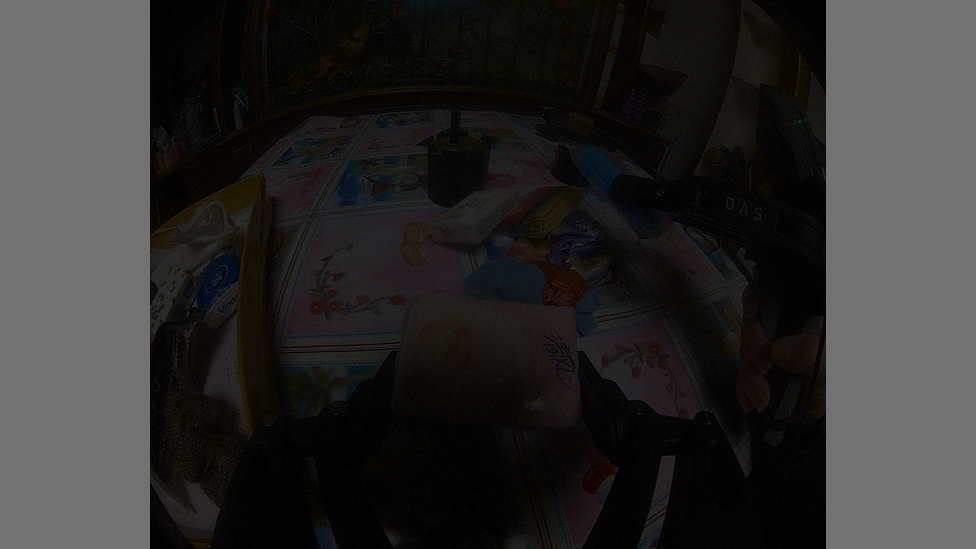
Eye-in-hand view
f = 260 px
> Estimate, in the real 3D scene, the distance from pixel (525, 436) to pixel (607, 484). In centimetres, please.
6 cm.
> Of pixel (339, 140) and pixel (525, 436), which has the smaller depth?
Pixel (525, 436).
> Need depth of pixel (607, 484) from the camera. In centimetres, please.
10 cm.
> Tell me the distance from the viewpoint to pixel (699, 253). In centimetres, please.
26 cm.
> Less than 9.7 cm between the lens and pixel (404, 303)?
No.
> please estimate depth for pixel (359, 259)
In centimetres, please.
18 cm.
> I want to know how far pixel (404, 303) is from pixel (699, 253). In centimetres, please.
36 cm.
